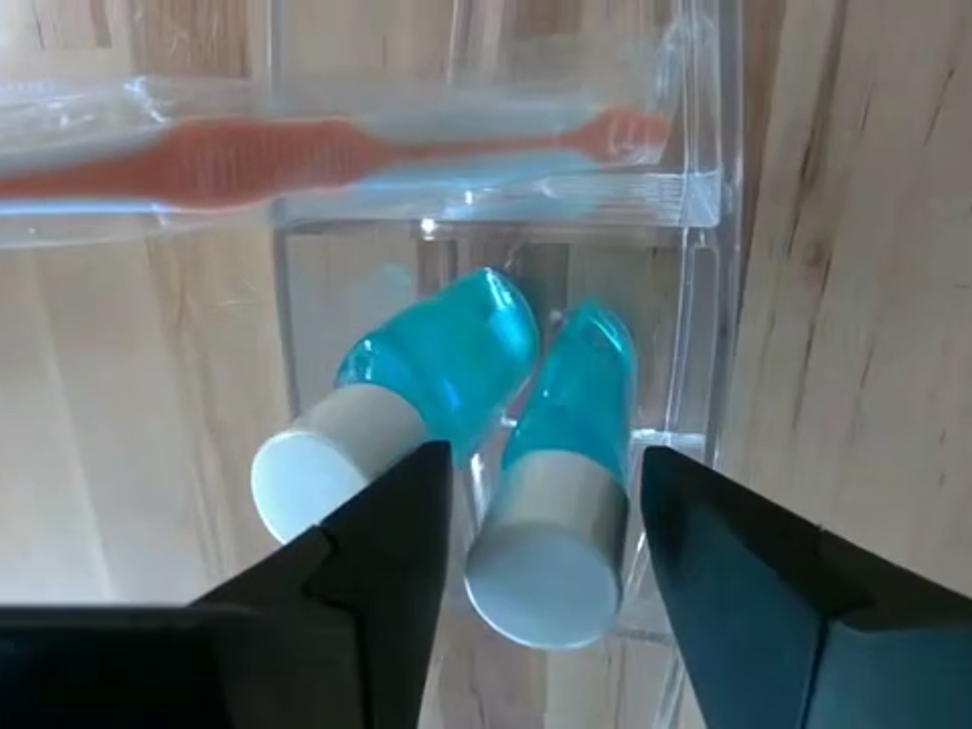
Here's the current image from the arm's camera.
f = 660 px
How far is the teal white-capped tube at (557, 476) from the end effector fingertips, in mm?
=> 15
